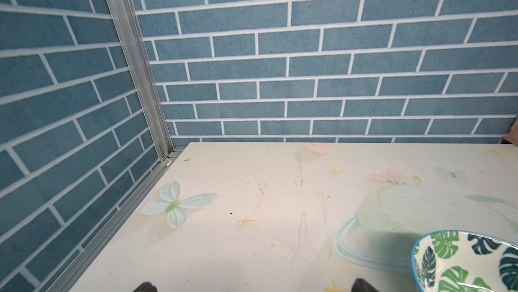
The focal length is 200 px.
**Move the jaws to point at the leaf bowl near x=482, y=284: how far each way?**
Right by 221 millimeters, then down by 94 millimeters.

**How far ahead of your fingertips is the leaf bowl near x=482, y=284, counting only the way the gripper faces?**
62 millimeters.

